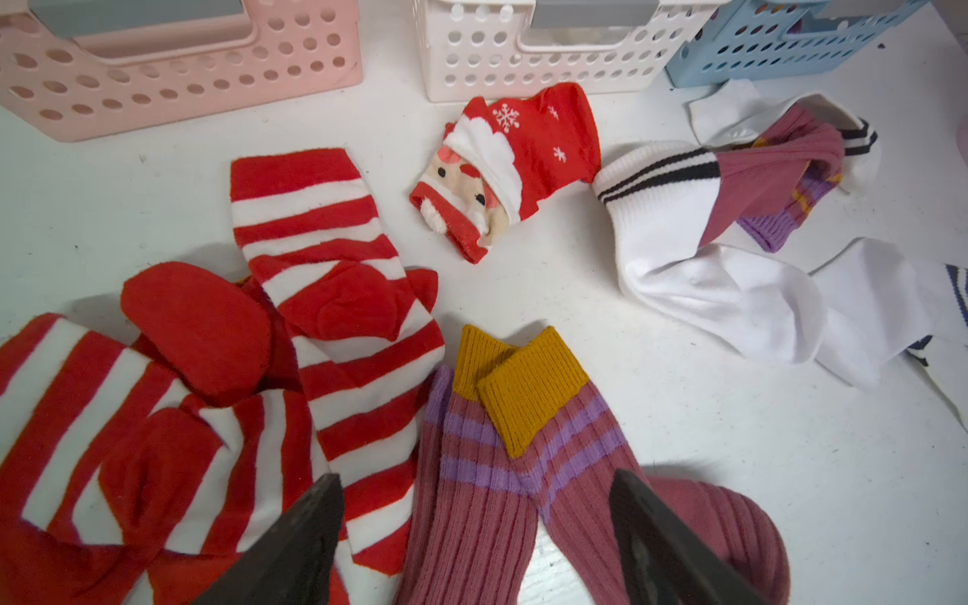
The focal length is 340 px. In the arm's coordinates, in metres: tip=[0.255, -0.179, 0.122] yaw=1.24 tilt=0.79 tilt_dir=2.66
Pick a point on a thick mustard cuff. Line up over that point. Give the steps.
Thick mustard cuff: pixel (529, 388)
Going straight down, the gripper lands at: (455, 456)
Offset right in the image ≈ 0.045 m
Offset up in the image ≈ 0.032 m
Image right, in the arm's axes = (cos(yaw), sin(yaw)) = (cos(1.24), sin(1.24)) = (0.325, 0.946)
Image up, in the arm's axes = (-sin(yaw), cos(yaw)) = (-0.946, 0.325)
Move = offset right * image right + offset up * image up = 0.045 * (0.325, 0.946) + 0.032 * (-0.946, 0.325) = (-0.016, 0.053) m
Target = tip + move = (0.255, -0.179) + (-0.016, 0.053) = (0.239, -0.126) m
Length of the move = sqrt((-0.016)^2 + 0.053^2) = 0.055 m
Lined up already (within 0.02 m)? 0.055 >= 0.02, so no
